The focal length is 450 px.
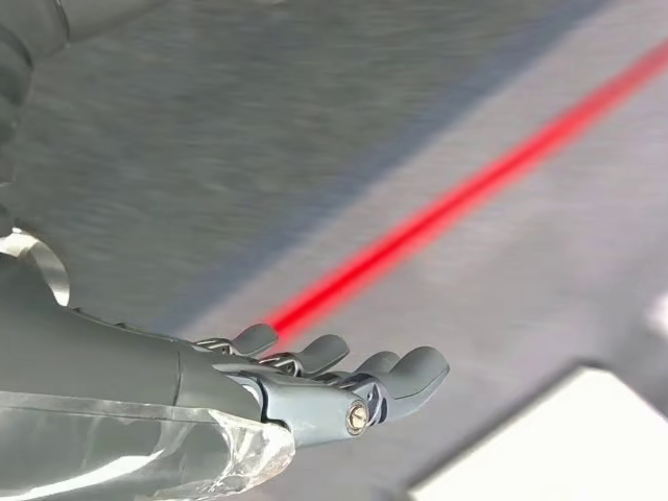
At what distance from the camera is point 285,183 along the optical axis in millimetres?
1173

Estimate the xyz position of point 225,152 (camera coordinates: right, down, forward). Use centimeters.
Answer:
(-27.8, -25.0, 114.1)

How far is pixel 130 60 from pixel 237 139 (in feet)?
0.989

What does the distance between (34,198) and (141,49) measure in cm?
46.2

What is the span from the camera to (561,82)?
1.198 metres

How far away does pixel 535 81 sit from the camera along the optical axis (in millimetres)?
1191

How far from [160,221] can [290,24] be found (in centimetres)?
59.4

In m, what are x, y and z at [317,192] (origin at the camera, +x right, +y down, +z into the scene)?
(-0.044, -0.152, 1.184)

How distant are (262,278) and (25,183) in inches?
25.11

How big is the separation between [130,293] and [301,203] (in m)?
0.531

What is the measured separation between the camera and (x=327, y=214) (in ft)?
3.912

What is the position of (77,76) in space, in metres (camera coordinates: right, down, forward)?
(-0.594, -0.403, 1.009)

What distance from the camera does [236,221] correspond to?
1.182 m

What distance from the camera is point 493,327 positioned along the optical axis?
3.634 ft

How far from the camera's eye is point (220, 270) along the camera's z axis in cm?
120.1

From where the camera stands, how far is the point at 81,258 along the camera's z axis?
117.2 cm

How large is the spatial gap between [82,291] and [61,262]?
9.9 centimetres

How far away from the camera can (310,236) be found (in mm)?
1197
